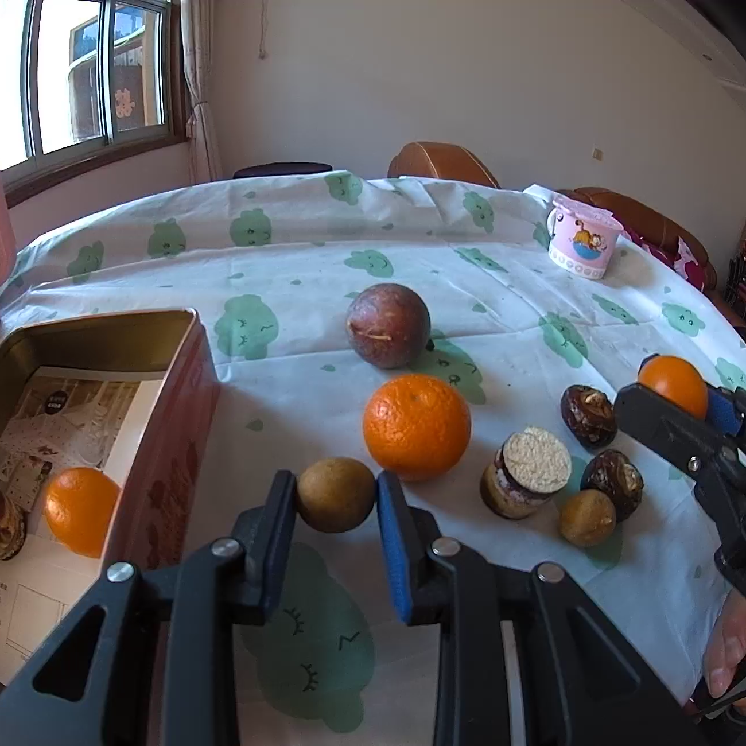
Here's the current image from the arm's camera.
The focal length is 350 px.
- Suppose a leash fixed at the camera lets a toy go as far as the round brown fruit near (388, 322) at most. Could the toy get to the pink cartoon cup?
- No.
- Sorting items by how far they are from the camera, farthest first, does the pink cartoon cup come after the round brown fruit near (388, 322)?
- No.
- Is the strip of image to the left of the pink cartoon cup narrower than the strip to its right?
- No.
- Suppose this picture is shown in a mirrored, selfie-style preview. Does the round brown fruit near (388, 322) appear on the left or right side of the pink cartoon cup?
- Right.
